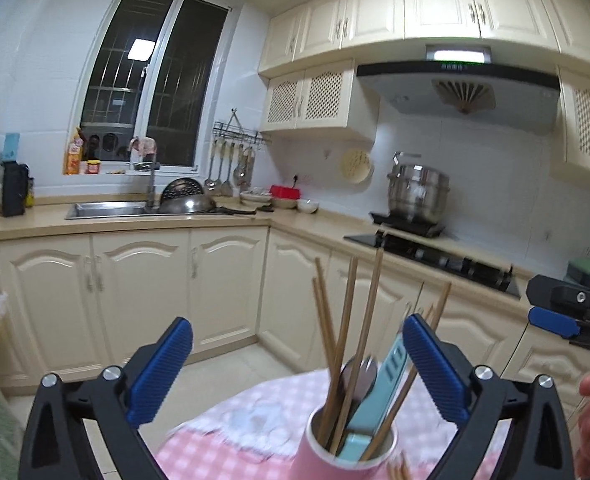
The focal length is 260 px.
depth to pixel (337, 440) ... 0.171 meters
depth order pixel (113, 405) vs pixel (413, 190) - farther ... pixel (413, 190)
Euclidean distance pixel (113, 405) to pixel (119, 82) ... 1.707 meters
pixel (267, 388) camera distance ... 0.330 meters
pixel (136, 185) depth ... 1.260 meters
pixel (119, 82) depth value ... 1.039 meters
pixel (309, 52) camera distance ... 1.227 meters
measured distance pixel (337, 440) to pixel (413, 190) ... 0.991 meters
